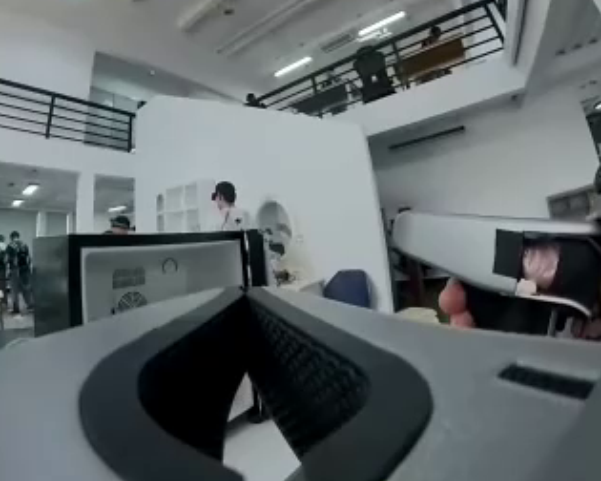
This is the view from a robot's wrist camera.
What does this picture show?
It shows a large white indoor space with people in the background, an upper level with black railings, and grey and black equipment close to the camera.
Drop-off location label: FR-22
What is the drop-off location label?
The drop-off location label is FR-22.
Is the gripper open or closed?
I can't tell for sure from this view whether the gripper is open or closed.
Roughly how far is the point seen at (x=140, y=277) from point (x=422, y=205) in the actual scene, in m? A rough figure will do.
approximately 4.3 m
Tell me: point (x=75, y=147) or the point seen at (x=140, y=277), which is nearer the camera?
the point seen at (x=140, y=277)
